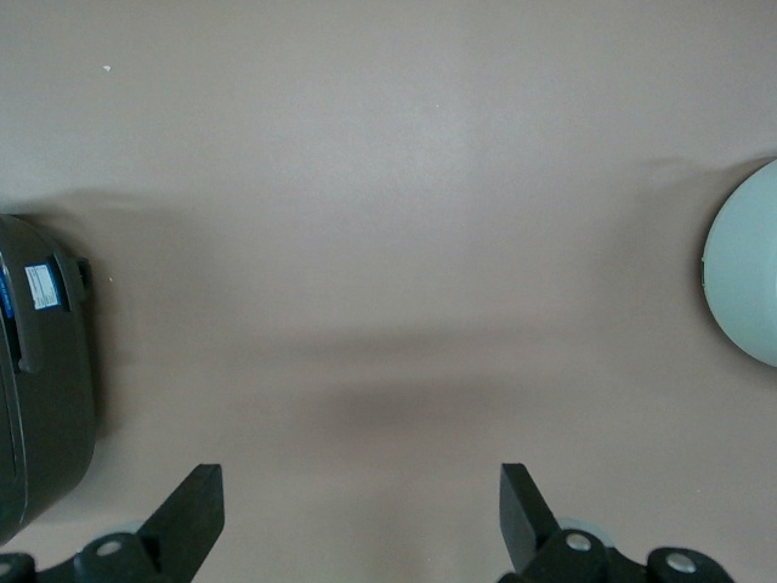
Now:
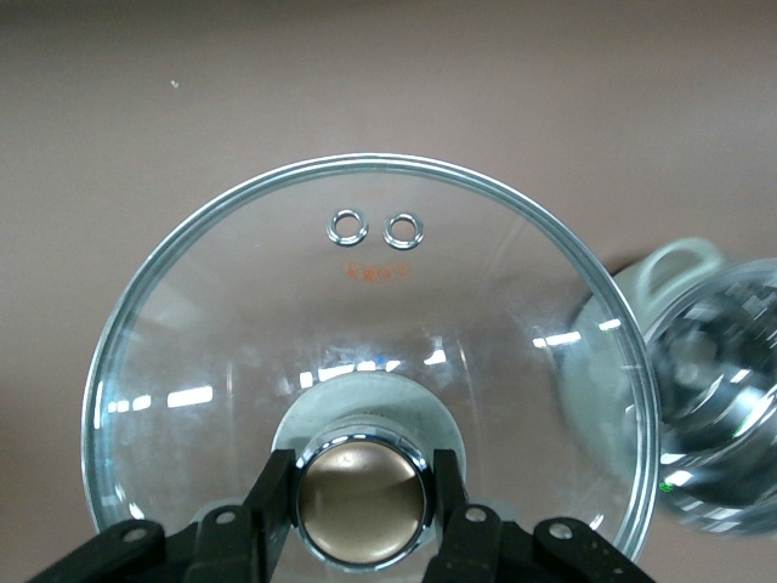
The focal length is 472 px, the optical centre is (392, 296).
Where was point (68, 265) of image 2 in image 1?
[270, 107]
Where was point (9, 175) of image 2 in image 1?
[234, 22]
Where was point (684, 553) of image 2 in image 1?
out of view
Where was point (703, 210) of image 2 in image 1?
out of view
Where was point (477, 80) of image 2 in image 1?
out of view
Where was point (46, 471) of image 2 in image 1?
[224, 290]
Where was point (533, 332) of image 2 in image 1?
out of view
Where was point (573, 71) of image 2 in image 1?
out of view
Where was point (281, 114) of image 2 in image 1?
out of view
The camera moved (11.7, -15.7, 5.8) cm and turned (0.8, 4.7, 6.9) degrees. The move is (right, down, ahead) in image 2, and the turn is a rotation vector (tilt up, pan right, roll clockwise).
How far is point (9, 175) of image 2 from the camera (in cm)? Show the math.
In image 1: (234, 22)
Lens distortion: small
Without the rotation = (234, 22) rotated by (-0.8, -4.7, -6.9) degrees = (158, 45)
Shift in x = 158 - 9 = 149 px
Pixels from centre = 158 - 392 = -234 px
Depth = (focal length * move right - pixels from centre * move ahead) / shift = (472 * 11.7 - (-234) * 5.8) / 149 = (5522.4 - (-1357.2)) / 149 = 6879.6 / 149 = 46.2 cm
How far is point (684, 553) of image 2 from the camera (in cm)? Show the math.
In image 1: out of view, so can't triangulate
Depth by eye: about 55.0 cm
